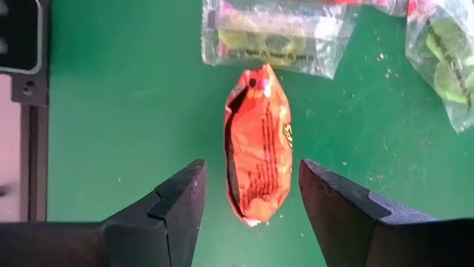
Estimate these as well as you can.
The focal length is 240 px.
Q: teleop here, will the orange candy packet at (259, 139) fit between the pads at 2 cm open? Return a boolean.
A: false
